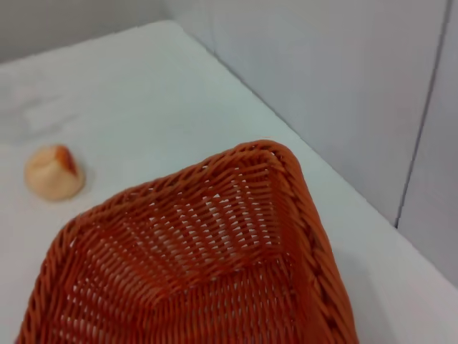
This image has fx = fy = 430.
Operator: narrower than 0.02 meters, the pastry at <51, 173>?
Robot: no
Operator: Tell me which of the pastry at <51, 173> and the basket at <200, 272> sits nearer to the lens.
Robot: basket
